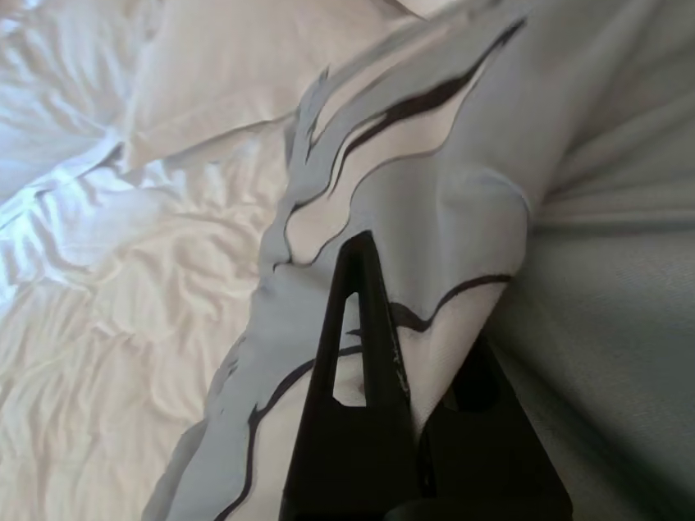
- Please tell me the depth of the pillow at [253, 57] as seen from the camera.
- 28.4 in.
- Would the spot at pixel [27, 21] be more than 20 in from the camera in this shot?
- Yes.
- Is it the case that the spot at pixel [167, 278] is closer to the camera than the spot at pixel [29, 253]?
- Yes.
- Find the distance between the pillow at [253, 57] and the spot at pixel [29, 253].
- 21.6 in.
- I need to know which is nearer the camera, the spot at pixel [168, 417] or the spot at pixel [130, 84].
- The spot at pixel [168, 417].
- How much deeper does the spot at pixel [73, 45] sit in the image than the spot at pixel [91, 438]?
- 9.3 in.
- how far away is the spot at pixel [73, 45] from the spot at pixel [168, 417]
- 25.6 in.
